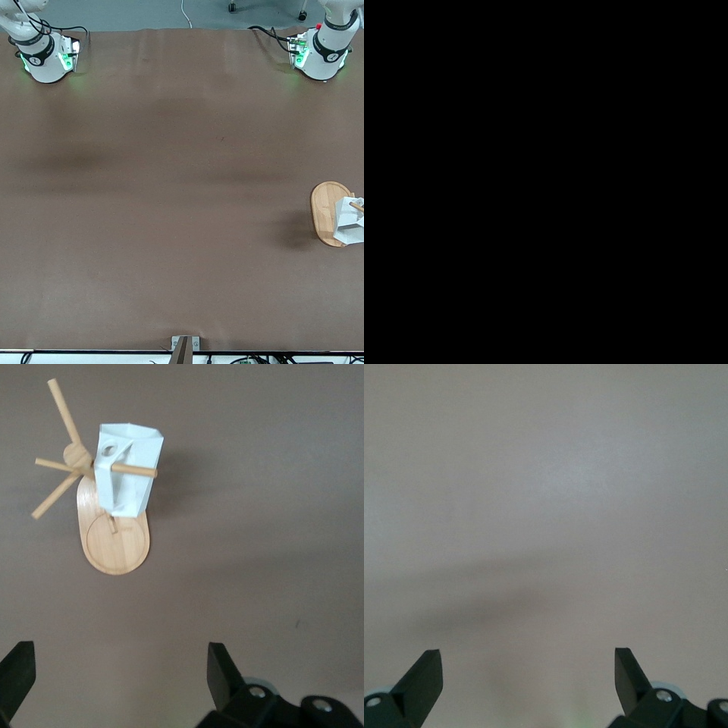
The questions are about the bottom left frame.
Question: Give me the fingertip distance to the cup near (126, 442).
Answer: 25.1cm

